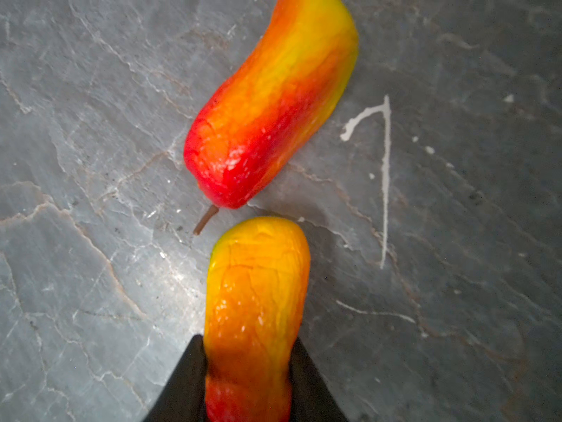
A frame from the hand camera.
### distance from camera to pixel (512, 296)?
10.8 cm

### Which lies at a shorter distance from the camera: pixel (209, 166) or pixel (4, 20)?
Pixel (209, 166)

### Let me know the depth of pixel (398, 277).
10.9 cm

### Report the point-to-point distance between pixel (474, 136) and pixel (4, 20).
24.7 cm

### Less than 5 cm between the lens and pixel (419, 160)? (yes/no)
No

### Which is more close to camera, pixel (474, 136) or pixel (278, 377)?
Pixel (278, 377)

